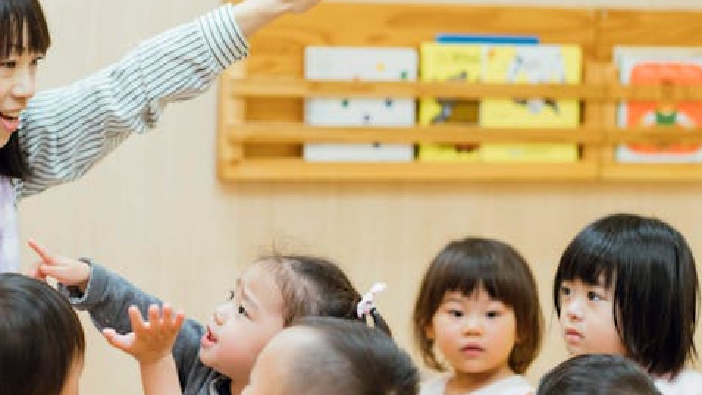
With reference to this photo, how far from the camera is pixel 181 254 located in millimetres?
3985

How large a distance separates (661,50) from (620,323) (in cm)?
202

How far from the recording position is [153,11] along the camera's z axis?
3.89 meters

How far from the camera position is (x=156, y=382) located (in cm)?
195

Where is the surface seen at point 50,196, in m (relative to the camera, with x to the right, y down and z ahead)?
(-0.80, 0.00, 3.85)

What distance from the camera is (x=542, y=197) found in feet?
14.1

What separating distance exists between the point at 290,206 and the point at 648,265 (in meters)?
1.75

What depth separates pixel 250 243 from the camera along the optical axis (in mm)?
4037

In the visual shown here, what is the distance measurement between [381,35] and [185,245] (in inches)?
31.3

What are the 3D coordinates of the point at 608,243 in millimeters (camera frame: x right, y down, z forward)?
(433, 76, 2480)

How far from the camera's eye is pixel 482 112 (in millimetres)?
4160

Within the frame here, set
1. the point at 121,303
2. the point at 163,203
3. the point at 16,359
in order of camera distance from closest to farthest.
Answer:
the point at 16,359 → the point at 121,303 → the point at 163,203

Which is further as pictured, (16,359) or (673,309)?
(673,309)

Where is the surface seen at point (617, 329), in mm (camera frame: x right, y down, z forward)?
(441, 219, 2445)

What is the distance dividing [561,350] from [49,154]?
2.39m

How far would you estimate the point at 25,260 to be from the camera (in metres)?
3.83

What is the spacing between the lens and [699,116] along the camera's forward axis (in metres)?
4.35

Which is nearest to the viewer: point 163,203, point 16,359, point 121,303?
point 16,359

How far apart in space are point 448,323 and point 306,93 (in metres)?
1.39

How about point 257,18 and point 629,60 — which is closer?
point 257,18

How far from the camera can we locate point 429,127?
4.09m

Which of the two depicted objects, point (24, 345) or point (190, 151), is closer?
point (24, 345)

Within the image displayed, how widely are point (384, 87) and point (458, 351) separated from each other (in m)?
1.46
